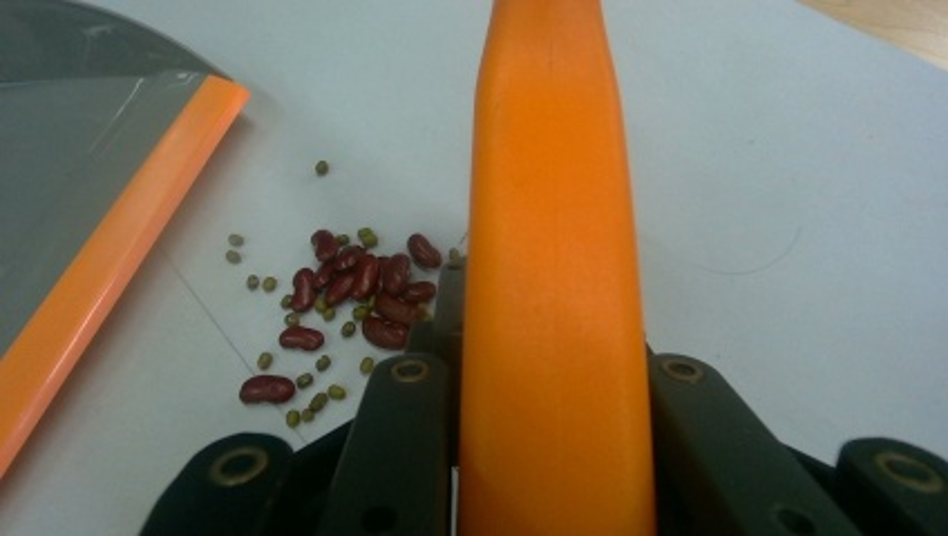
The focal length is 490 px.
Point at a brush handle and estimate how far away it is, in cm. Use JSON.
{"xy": [553, 278], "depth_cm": 7.2}
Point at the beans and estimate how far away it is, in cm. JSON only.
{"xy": [336, 295], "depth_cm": 16.5}
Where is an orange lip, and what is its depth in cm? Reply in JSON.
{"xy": [110, 235], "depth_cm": 16.4}
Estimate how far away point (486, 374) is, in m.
0.07
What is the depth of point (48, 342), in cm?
14.9
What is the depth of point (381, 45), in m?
0.23
